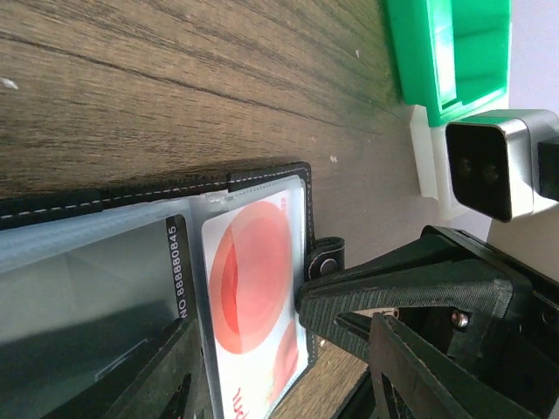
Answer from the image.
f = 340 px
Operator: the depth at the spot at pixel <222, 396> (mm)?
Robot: 110mm, roughly.
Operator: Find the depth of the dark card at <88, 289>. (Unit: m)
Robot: It's 0.070m away.
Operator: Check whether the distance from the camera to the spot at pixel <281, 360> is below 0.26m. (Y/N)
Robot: Y
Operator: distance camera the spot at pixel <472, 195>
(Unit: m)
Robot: The camera is 0.156m from the spot at pixel <472, 195>.
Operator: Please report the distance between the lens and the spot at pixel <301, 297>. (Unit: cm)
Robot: About 14.6cm.
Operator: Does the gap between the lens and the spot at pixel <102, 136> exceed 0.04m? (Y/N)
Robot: Y
